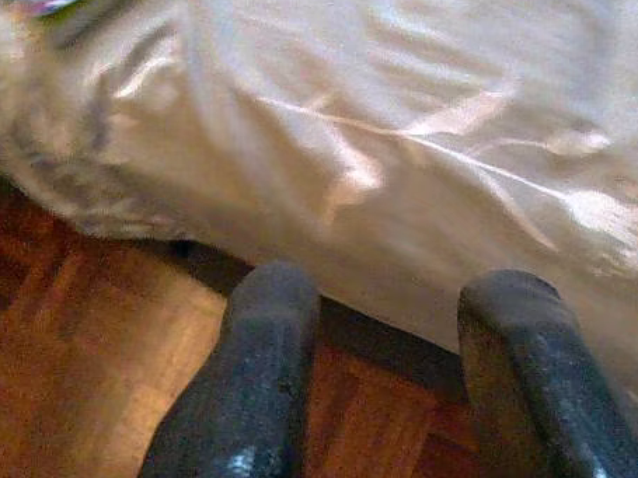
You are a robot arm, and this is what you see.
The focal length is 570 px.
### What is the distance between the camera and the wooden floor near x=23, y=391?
33.4 in

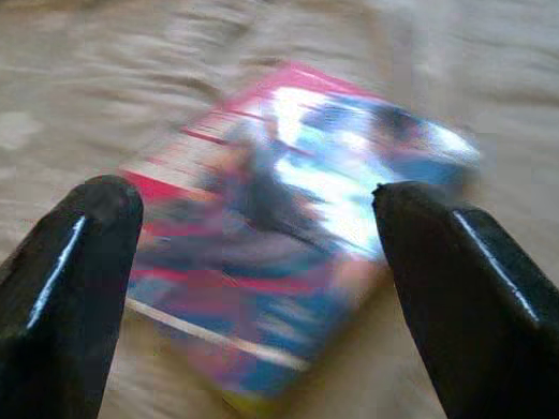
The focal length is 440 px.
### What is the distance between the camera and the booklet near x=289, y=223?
8.4 in

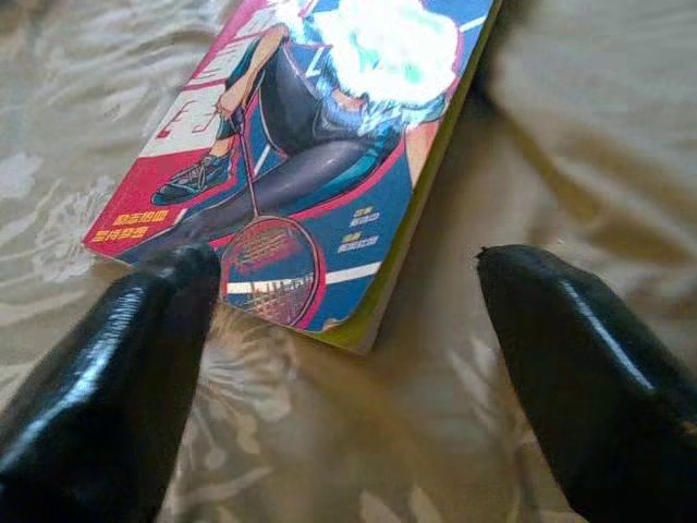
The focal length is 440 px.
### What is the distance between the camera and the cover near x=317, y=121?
6.9 in

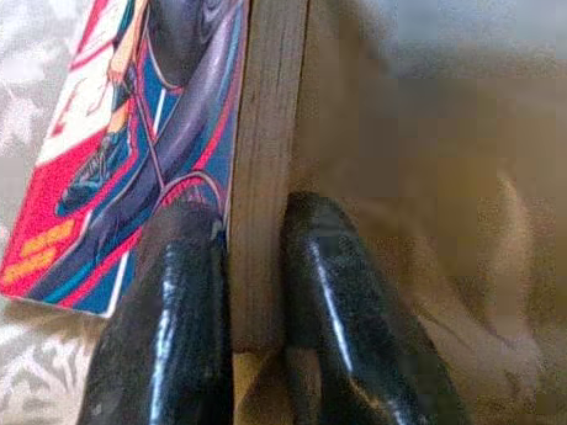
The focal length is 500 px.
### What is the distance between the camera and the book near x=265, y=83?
3.1 in

